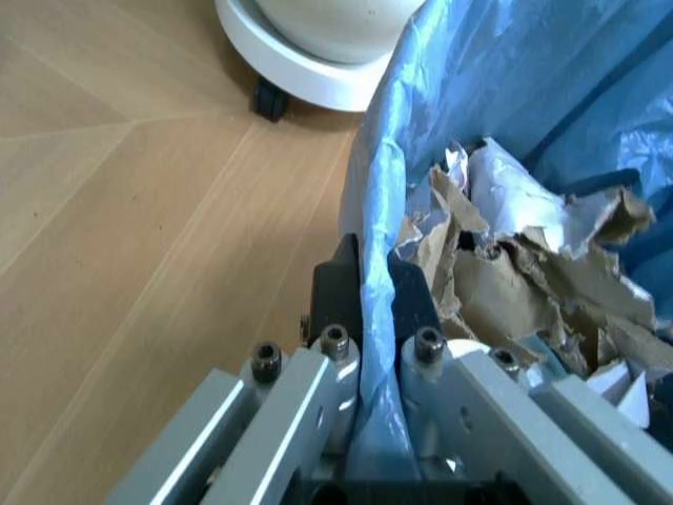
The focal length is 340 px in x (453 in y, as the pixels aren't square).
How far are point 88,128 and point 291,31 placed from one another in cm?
31.0

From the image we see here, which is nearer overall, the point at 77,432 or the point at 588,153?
the point at 588,153

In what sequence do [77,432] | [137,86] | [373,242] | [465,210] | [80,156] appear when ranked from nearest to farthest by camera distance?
[373,242], [465,210], [77,432], [80,156], [137,86]

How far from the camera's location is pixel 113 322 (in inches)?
15.43

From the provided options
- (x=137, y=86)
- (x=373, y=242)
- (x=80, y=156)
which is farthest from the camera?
(x=137, y=86)

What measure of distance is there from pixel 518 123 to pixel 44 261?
0.503 m

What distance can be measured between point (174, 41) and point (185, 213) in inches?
10.79

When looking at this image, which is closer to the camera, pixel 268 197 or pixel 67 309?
pixel 67 309

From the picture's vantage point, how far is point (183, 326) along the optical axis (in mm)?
408

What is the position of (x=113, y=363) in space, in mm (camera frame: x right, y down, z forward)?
(-245, 93, 375)

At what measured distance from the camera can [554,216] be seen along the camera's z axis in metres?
0.201

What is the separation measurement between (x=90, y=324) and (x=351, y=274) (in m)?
0.393

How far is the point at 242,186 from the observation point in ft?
1.654

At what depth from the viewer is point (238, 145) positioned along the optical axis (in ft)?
1.743

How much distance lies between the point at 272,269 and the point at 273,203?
0.273 ft

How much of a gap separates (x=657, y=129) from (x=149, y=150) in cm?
54.3

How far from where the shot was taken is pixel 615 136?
19.1cm

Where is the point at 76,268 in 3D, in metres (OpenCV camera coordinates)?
(-0.310, 0.015, 0.406)

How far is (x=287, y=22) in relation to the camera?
1.518 feet

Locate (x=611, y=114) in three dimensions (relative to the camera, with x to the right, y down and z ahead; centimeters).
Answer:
(15.7, -5.8, 19.0)

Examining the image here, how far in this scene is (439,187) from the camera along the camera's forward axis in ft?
0.649

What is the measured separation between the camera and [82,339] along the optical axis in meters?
0.378

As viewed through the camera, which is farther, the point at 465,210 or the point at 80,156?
the point at 80,156
